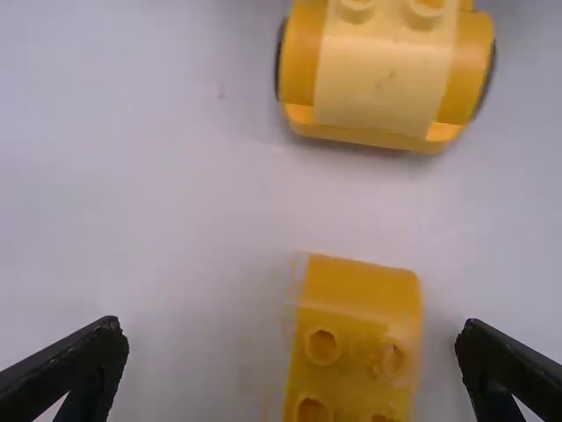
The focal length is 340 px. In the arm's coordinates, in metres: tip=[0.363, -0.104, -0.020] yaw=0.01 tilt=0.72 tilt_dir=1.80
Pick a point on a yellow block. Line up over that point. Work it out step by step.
Yellow block: pixel (351, 352)
Spot straight below the gripper: (290, 338)
Gap right in the image ≈ 0.017 m
Gap up in the image ≈ -0.002 m
Image right, in the arm's axes = (cos(yaw), sin(yaw)) = (cos(0.01), sin(0.01)) = (1.000, 0.010)
Image up, in the arm's axes = (-sin(yaw), cos(yaw)) = (-0.010, 1.000)
Move = gap right × image right + gap up × image up = 0.017 × (1.000, 0.010) + (-0.002) × (-0.010, 1.000) = (0.017, -0.002) m
Target = tip + move = (0.363, -0.104) + (0.017, -0.002) = (0.380, -0.106) m
Distance to move = √(0.017² + (-0.002)²) = 0.017 m
Lined up to begin with (within 0.02 m)? 0.017 < 0.02, so yes
